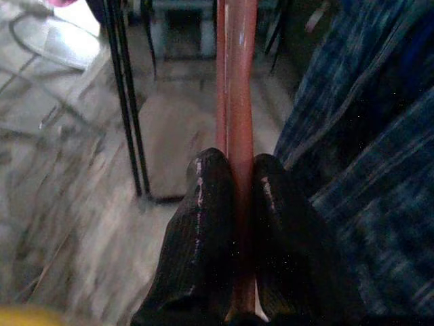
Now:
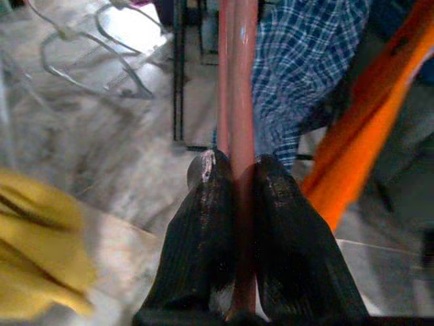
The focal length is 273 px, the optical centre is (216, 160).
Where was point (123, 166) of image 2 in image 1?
[79, 237]
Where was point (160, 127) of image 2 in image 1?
[118, 171]
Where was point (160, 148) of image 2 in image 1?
[122, 202]
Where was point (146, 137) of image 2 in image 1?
[103, 189]
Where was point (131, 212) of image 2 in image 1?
[98, 305]
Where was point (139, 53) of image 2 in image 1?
[77, 70]
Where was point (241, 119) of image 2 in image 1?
moved
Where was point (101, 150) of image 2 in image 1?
[47, 218]
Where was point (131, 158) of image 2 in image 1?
[88, 224]
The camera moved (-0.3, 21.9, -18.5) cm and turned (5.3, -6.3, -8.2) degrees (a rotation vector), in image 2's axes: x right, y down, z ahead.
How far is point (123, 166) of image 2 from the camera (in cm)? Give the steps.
In image 1: (79, 237)
Lens distortion: small
Corrected for the turn = (79, 237) rotated by (-5.3, 6.3, 8.2) degrees = (101, 242)
Shift in y = 242 - 166 = 76 px
Pixels from centre = 242 - 160 = 82 px
Depth = (focal length * move down - pixels from centre * move ahead) / shift = (273 * 21.9 - 82 * (-18.5)) / 76 = (5978.7 - (-1517)) / 76 = 7495.7 / 76 = 98.6 cm
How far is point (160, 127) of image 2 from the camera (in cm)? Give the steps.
In image 1: (118, 171)
Lens distortion: small
Corrected for the turn = (118, 171) rotated by (-5.3, 6.3, 8.2) degrees = (148, 184)
Shift in y = 184 - 127 = 57 px
Pixels from centre = 184 - 160 = 24 px
Depth = (focal length * move down - pixels from centre * move ahead) / shift = (273 * 21.9 - 24 * (-18.5)) / 57 = (5978.7 - (-444)) / 57 = 6422.7 / 57 = 112.7 cm
